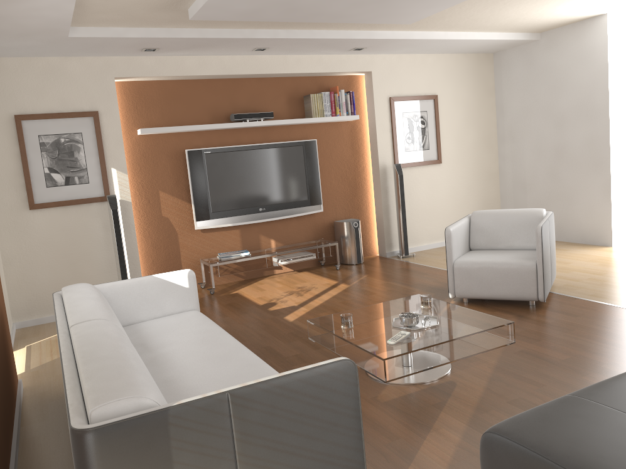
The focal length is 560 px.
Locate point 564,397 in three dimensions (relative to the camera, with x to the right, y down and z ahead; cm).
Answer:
(97, 63, 216)

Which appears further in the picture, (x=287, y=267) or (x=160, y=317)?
(x=287, y=267)

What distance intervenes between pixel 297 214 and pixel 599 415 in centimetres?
493

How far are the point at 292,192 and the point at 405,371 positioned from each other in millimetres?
3931

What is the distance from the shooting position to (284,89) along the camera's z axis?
21.5 ft

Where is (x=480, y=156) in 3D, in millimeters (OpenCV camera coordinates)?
(2298, -1072, 7637)

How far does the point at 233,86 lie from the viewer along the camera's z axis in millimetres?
6280

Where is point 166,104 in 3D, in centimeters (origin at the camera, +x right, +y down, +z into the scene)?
(-158, -140, 597)

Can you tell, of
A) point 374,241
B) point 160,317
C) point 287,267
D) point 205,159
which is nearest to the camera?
point 160,317

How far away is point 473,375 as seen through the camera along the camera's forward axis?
325 centimetres

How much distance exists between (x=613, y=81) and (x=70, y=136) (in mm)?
5791

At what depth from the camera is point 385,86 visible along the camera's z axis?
22.5 feet

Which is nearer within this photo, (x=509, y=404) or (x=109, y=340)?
(x=109, y=340)

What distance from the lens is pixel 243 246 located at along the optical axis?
649 centimetres

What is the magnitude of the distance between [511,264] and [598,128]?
2942 mm

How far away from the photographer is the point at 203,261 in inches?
242

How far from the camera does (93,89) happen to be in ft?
17.8

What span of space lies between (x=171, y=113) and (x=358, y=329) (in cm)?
372

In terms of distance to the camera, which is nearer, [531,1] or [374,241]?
[531,1]

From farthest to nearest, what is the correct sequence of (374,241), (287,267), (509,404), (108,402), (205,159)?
(374,241) > (287,267) > (205,159) > (509,404) > (108,402)

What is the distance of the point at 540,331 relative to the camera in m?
3.88

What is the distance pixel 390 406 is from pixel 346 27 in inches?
156

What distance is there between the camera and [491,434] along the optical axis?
1.99 metres
